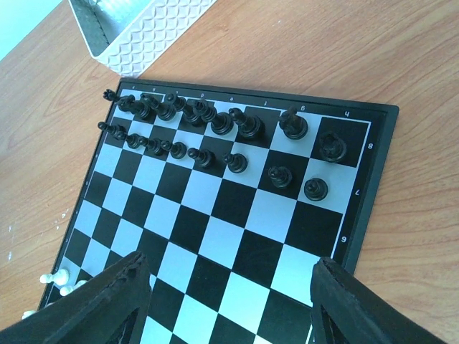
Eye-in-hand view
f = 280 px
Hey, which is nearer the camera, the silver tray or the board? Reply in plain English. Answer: The board is nearer.
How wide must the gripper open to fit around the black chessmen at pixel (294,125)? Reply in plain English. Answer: About 16 mm, judging by the image.
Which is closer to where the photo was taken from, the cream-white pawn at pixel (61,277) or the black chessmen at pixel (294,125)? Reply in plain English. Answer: I'd say the black chessmen.
